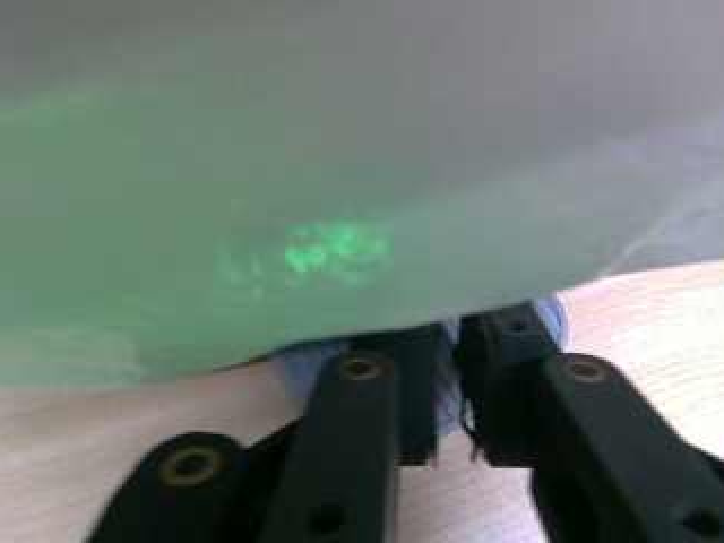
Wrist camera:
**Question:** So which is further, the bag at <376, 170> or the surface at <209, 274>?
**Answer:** The bag at <376, 170>

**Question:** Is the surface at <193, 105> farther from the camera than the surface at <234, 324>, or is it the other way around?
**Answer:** The surface at <193, 105>

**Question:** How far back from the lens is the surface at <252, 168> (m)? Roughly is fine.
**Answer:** Approximately 0.15 metres

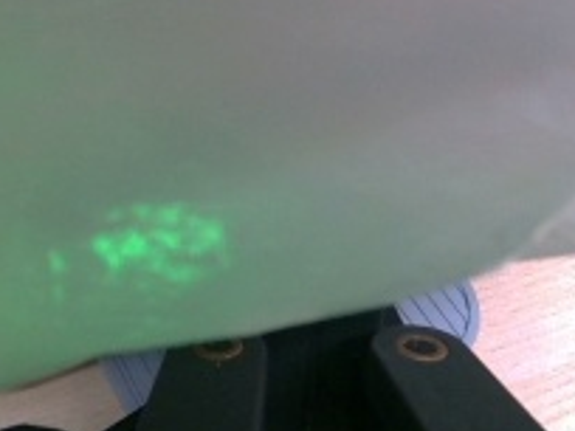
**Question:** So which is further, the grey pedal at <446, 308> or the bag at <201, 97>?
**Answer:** The bag

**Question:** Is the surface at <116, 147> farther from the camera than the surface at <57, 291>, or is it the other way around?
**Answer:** The surface at <116, 147>

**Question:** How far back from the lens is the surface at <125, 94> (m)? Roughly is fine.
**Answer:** Approximately 0.14 metres

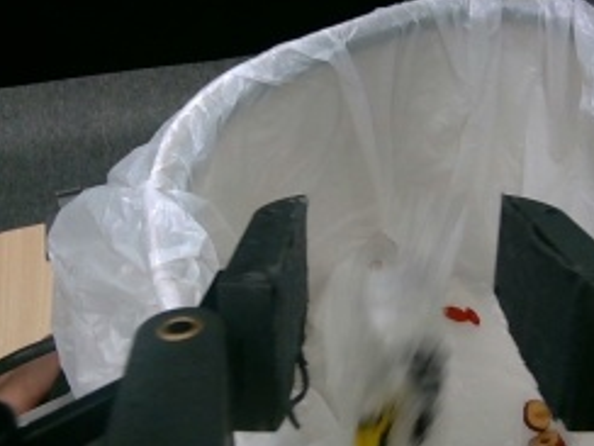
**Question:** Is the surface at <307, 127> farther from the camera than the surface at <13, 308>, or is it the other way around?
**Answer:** The surface at <13, 308>

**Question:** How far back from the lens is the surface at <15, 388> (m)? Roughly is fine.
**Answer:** Approximately 0.25 metres

